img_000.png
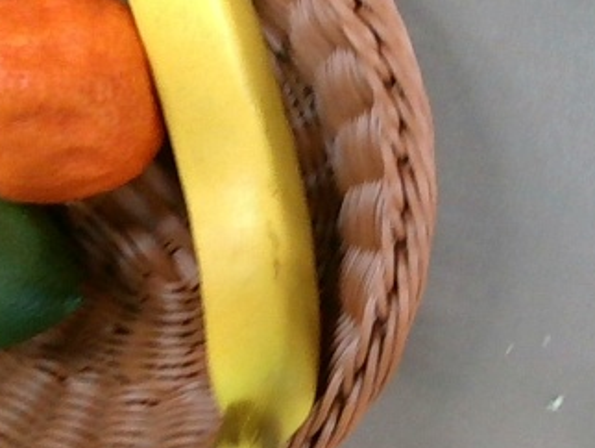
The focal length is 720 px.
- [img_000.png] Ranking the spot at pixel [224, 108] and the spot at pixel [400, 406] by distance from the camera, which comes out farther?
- the spot at pixel [400, 406]
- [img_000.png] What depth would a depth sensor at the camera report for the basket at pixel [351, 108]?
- ~22.4 cm
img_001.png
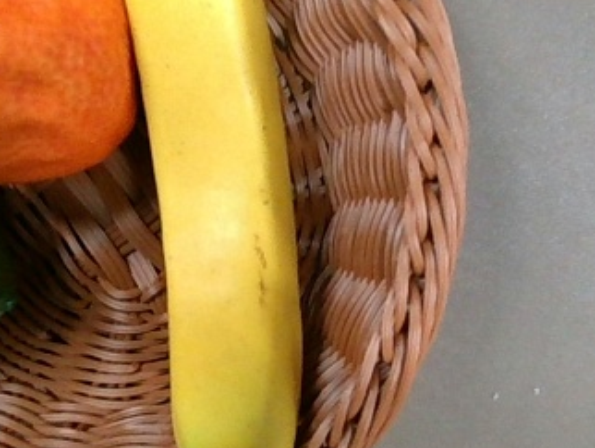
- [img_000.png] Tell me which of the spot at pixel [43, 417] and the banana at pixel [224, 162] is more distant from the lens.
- the spot at pixel [43, 417]
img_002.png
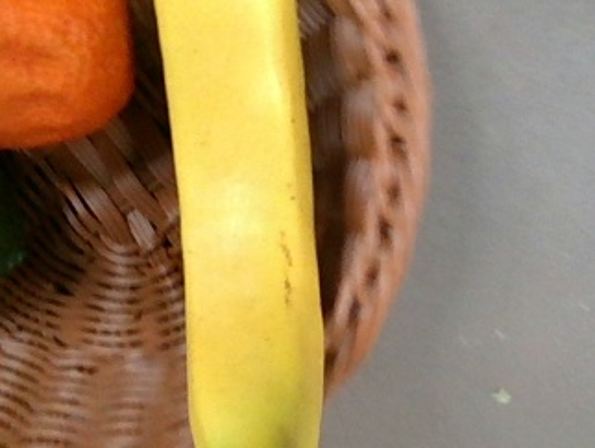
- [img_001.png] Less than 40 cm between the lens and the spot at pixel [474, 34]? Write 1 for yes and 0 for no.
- 1
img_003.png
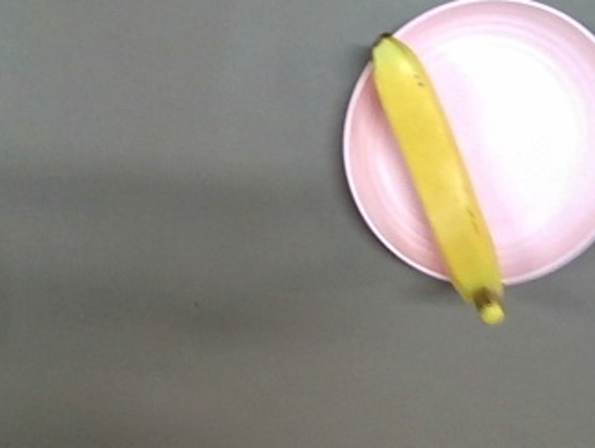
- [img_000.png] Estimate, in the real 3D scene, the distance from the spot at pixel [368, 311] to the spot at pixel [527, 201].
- ~9.3 cm
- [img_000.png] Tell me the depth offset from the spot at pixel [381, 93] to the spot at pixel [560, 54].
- ~5.6 cm
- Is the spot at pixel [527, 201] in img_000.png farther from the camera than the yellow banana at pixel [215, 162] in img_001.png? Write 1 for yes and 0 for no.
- 1
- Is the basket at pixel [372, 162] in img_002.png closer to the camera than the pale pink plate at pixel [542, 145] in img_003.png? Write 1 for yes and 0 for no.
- 1
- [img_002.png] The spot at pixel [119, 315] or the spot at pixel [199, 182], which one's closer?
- the spot at pixel [199, 182]
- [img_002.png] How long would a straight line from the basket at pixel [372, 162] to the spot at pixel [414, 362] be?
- ~10.9 cm
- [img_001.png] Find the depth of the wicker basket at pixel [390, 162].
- ~17.9 cm
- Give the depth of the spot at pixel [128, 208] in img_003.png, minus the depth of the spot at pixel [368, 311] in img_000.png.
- 33.6 cm
